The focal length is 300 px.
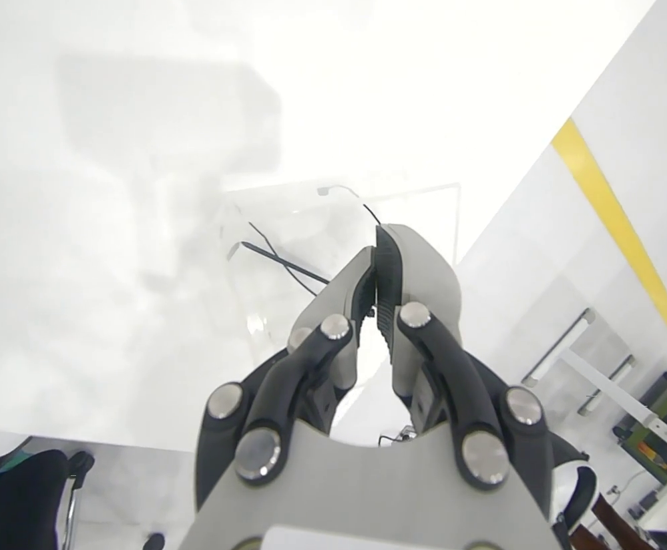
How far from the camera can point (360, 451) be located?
6.5 centimetres

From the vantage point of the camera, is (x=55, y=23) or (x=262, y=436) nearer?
(x=262, y=436)

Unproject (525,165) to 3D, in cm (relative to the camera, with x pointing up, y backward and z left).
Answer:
(6.9, -16.6, -12.3)

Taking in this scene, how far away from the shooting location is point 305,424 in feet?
0.23

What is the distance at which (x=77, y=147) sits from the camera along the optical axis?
121mm

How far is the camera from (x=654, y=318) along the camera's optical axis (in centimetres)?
149.8

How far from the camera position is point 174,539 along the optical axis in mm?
1264

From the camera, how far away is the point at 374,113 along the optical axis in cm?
13.5

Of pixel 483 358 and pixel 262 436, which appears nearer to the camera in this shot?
pixel 262 436

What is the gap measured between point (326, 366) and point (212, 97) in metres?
0.11

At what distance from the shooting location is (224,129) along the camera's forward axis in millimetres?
127

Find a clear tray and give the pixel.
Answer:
(295, 221)

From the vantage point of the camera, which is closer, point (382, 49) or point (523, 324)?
point (382, 49)

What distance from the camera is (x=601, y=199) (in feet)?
3.35

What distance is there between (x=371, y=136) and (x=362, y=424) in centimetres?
138.6

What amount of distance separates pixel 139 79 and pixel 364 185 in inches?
3.88

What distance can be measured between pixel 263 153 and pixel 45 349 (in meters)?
0.13

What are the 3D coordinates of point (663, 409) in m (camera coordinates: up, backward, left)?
(-0.851, -1.705, -2.093)
